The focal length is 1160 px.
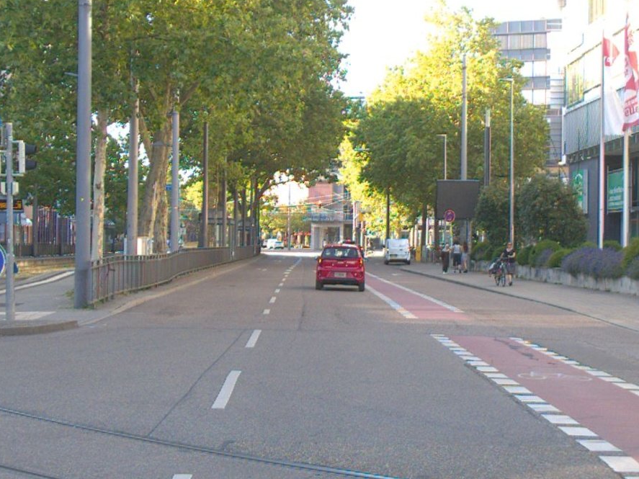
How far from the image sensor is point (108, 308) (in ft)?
81.0

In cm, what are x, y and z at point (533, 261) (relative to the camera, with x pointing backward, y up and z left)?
(-4933, -90, -908)

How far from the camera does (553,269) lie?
45696 mm

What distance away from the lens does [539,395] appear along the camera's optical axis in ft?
39.0

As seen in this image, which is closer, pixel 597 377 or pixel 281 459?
pixel 281 459

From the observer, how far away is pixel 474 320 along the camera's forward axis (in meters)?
24.0

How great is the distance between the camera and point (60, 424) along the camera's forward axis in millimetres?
9852

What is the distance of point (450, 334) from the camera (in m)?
19.9

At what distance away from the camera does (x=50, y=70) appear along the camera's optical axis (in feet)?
85.7

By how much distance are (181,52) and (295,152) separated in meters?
49.8

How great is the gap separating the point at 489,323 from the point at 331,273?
14078 mm

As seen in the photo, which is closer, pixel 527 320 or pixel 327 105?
pixel 527 320

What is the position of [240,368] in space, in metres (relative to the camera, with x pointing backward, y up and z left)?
(-13.89, -1.47, 0.95)

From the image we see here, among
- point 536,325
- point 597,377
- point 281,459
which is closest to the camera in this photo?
point 281,459

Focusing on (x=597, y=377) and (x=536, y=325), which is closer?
(x=597, y=377)

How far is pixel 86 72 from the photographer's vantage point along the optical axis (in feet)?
81.5

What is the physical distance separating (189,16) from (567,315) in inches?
439

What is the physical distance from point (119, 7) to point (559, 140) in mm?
57519

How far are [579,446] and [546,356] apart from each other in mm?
7819

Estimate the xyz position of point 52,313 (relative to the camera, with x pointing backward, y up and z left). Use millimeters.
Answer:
(-23477, -1424, 5401)

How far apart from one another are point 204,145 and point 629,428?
5782 cm

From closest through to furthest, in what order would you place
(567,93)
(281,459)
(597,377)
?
(281,459) → (597,377) → (567,93)

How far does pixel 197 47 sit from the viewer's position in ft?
88.2
